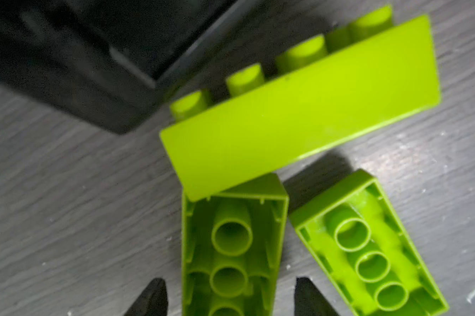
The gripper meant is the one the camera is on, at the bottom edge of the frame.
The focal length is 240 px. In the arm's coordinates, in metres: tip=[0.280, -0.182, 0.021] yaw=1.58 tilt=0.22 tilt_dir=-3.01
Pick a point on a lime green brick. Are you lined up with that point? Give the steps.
Lime green brick: pixel (358, 79)
Spot straight below the gripper: (226, 295)
Offset right in the image ≈ 0.031 m
Offset up in the image ≈ 0.075 m
Image right, in the arm's axes = (cos(yaw), sin(yaw)) = (cos(1.58), sin(1.58)) = (-0.009, 1.000)
Image up, in the arm's axes = (-sin(yaw), cos(yaw)) = (-1.000, -0.009)
Move = offset right * image right + offset up * image up = 0.031 * (-0.009, 1.000) + 0.075 * (-1.000, -0.009) = (-0.075, 0.030) m
Goal = tip + move = (0.280, -0.182) + (-0.075, 0.030) = (0.205, -0.152) m
Distance to move = sqrt((-0.075)^2 + 0.030^2) = 0.081 m
Lined up (within 0.02 m)? 0.081 >= 0.02, so no
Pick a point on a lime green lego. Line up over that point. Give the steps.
Lime green lego: pixel (348, 227)
Spot straight below the gripper: (226, 295)
Offset right in the image ≈ 0.046 m
Offset up in the image ≈ 0.027 m
Image right, in the arm's axes = (cos(yaw), sin(yaw)) = (cos(1.58), sin(1.58)) = (-0.009, 1.000)
Image up, in the arm's axes = (-sin(yaw), cos(yaw)) = (-1.000, -0.009)
Move = offset right * image right + offset up * image up = 0.046 * (-0.009, 1.000) + 0.027 * (-1.000, -0.009) = (-0.027, 0.046) m
Goal = tip + move = (0.280, -0.182) + (-0.027, 0.046) = (0.253, -0.136) m
Distance to move = sqrt((-0.027)^2 + 0.046^2) = 0.053 m
Lined up before moving (within 0.02 m)? 0.053 >= 0.02, so no
